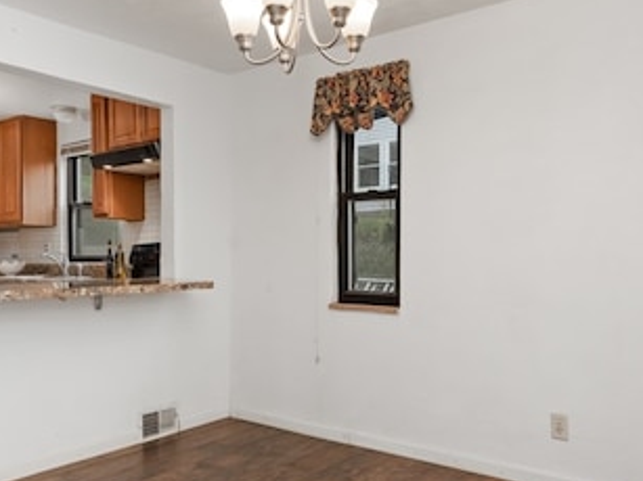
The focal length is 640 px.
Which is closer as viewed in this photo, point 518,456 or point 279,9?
point 279,9

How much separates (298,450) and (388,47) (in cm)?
248

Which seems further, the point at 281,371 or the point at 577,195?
the point at 281,371

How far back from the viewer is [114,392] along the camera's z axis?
3.85m

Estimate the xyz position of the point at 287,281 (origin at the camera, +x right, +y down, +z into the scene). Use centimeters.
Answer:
(-23, 28, 430)

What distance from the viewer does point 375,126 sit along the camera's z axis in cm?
400

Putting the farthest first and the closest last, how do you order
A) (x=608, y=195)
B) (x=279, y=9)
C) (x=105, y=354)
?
1. (x=105, y=354)
2. (x=608, y=195)
3. (x=279, y=9)

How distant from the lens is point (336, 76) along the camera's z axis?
402 cm

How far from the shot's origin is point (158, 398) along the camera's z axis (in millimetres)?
4107

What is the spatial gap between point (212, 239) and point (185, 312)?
55 centimetres

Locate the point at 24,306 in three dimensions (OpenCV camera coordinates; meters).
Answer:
(-1.62, 0.36, 3.39)

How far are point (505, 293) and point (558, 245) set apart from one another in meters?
0.37

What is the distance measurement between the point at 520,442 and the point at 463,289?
0.85 metres

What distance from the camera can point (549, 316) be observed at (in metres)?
3.28

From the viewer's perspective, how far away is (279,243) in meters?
4.35

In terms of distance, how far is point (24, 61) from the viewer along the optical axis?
11.0ft

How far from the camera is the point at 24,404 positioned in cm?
338

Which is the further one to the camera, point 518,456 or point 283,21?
point 518,456

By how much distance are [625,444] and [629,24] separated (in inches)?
77.7

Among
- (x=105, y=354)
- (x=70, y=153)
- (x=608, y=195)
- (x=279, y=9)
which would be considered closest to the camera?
(x=279, y=9)

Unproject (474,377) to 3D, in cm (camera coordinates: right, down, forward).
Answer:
(83, 75, 351)

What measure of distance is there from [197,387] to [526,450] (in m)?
2.19

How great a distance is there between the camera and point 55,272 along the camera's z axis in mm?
6046
